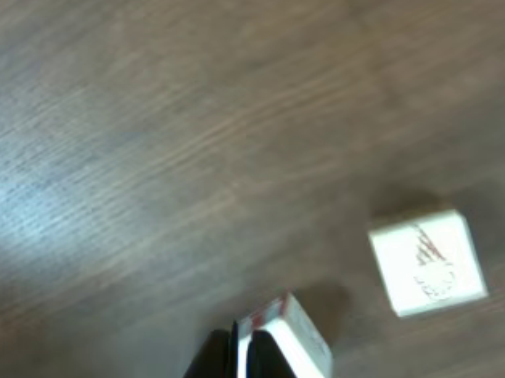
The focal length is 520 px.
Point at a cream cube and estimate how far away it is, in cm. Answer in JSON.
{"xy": [423, 246], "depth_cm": 17.4}
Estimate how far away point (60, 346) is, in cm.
23.9
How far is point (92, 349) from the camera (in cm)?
23.5
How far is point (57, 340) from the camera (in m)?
0.239
